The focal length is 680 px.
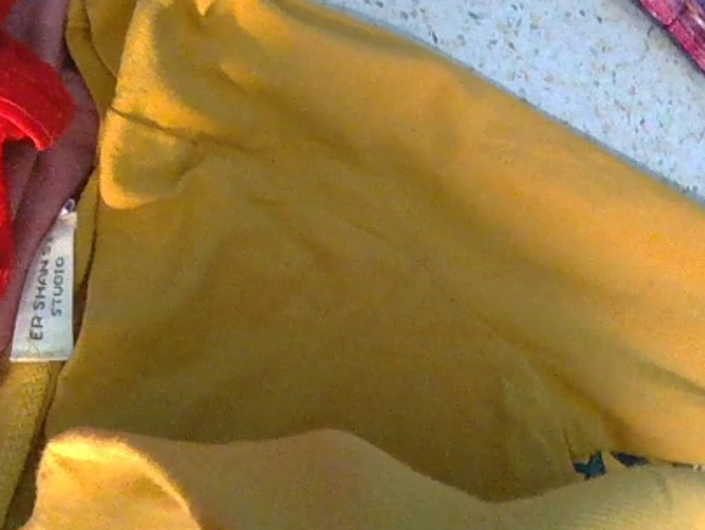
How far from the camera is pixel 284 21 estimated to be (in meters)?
0.217

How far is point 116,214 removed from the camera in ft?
0.629

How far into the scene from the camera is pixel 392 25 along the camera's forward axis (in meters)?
0.248

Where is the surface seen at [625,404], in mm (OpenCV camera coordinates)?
(107, 55, 267)

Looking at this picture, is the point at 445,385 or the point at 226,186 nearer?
the point at 226,186

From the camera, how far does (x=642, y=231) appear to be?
0.271m

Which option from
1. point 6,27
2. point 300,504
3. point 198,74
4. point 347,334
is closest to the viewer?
point 300,504

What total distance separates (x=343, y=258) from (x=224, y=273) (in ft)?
0.139

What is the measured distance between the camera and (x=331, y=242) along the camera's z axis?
0.759 ft

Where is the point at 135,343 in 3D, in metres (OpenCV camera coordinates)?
(-0.061, 0.022, 0.190)

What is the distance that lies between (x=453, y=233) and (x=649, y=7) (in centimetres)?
12.8

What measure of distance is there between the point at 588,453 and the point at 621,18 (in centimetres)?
17.7

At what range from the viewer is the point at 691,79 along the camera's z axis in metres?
0.295

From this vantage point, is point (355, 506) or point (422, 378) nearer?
point (355, 506)

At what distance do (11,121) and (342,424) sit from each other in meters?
0.131

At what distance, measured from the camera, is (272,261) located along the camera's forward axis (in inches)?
8.77

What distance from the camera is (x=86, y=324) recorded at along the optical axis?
182mm

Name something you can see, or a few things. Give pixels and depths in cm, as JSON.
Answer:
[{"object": "pale neck label", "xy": [46, 285], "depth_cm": 18.2}]
